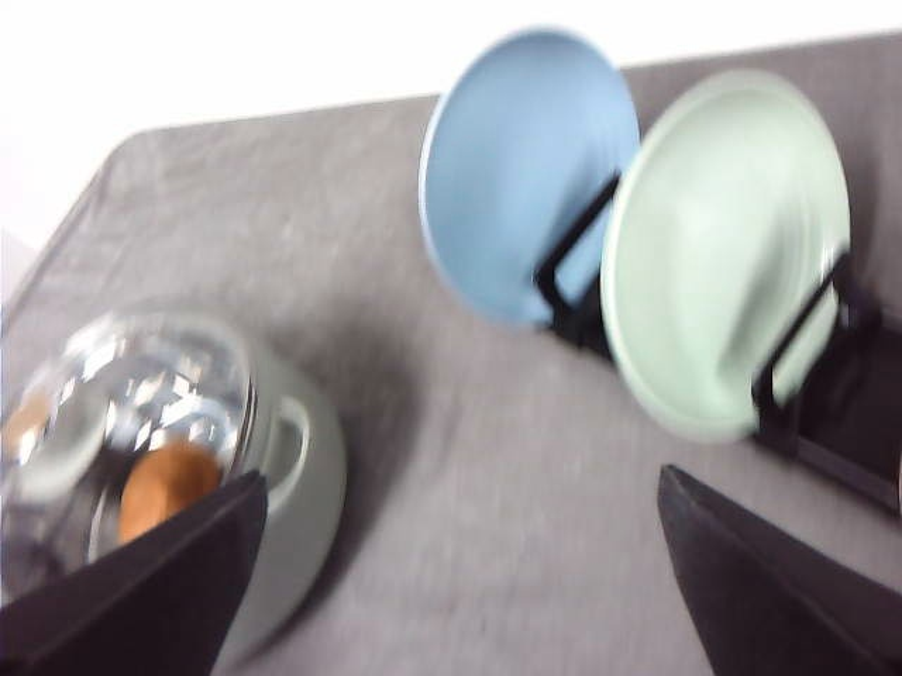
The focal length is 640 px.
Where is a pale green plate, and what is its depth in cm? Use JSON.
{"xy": [727, 226], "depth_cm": 39.5}
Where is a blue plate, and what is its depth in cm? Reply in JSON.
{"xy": [537, 126], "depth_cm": 46.3}
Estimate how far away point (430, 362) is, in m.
0.547
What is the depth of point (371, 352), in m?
0.577
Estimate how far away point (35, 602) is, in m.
0.078
